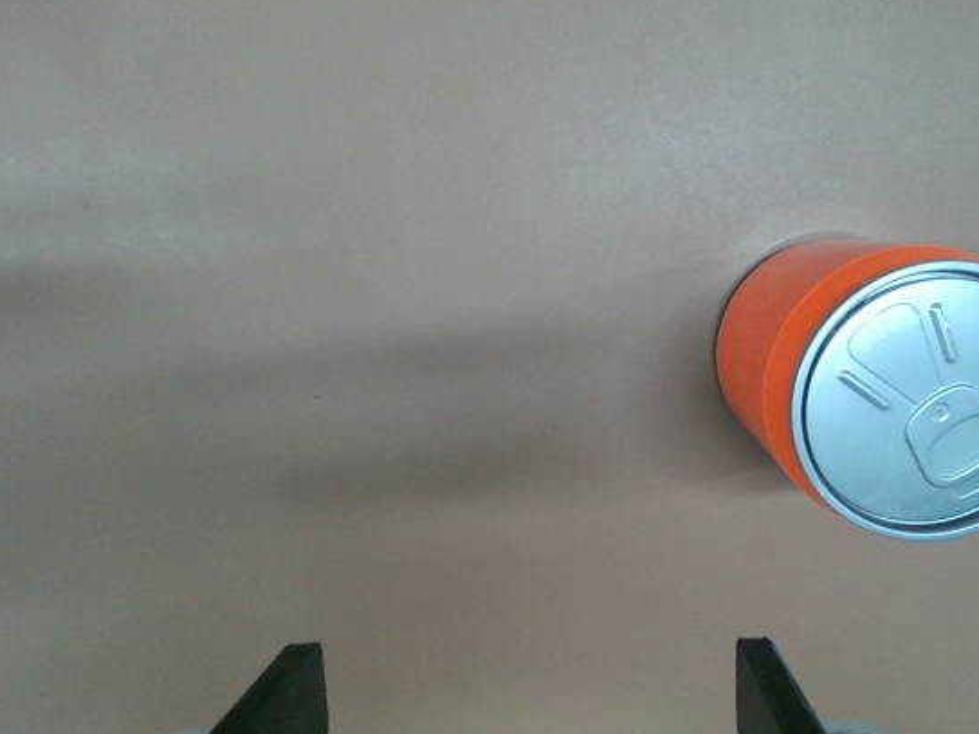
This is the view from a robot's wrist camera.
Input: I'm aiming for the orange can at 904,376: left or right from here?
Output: I'd say right.
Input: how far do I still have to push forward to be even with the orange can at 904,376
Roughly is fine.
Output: About 24 centimeters along the axis.
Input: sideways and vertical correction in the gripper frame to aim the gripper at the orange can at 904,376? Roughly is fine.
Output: It's 20 centimeters to the right and 4 centimeters up in the gripper's frame.
